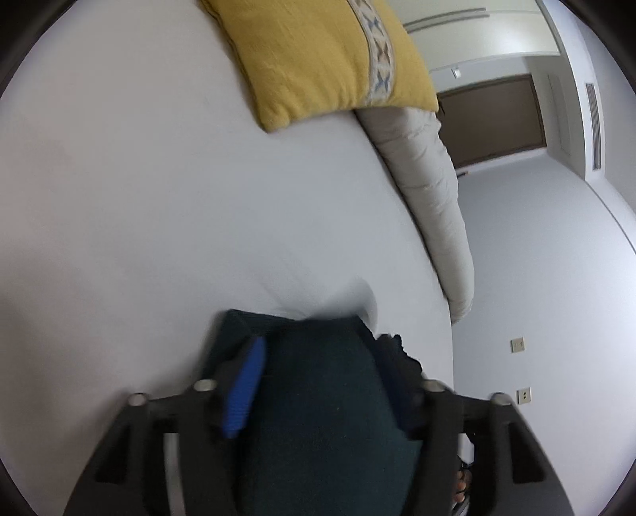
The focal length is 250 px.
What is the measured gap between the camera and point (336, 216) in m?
0.25

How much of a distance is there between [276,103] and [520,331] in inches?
63.02

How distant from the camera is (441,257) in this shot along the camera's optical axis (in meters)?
0.64

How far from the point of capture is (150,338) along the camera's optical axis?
8.4cm

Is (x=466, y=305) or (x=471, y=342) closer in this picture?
(x=466, y=305)

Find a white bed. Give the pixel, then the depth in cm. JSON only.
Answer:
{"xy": [158, 218], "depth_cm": 9.9}

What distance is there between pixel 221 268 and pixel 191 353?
0.05m

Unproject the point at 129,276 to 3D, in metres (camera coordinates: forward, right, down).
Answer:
(0.082, -0.082, 0.001)

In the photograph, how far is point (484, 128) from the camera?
1655mm

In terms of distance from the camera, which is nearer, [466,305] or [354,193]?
[354,193]

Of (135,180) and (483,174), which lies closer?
(135,180)

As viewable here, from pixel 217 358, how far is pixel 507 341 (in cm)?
156.1

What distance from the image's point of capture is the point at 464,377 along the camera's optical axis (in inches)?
44.44

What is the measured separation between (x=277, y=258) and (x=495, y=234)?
1.97 metres

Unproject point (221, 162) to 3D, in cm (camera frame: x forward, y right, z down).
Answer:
(13.8, -6.4, -7.3)

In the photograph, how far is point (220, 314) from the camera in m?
0.12

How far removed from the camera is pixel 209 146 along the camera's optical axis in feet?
0.43

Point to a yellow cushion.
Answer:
[318, 59]

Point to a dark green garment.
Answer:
[326, 397]

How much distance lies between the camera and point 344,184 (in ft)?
0.94
